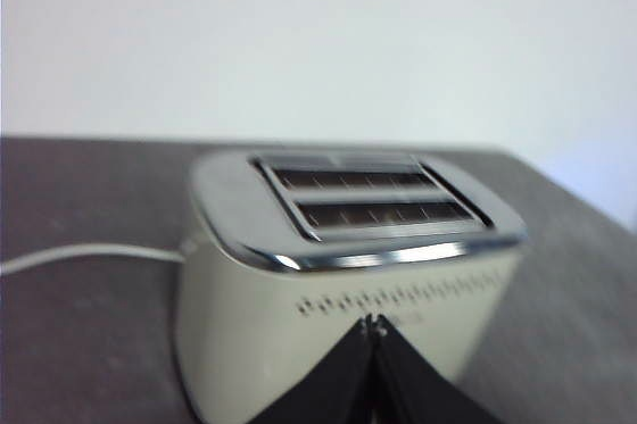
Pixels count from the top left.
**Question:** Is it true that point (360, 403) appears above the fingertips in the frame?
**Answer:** No

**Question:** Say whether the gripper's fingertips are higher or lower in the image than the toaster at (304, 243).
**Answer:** Lower

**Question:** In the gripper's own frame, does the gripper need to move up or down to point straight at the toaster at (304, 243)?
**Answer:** Down

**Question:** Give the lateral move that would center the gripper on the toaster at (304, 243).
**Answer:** 0.041 m left

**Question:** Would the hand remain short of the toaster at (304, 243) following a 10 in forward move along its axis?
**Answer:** No

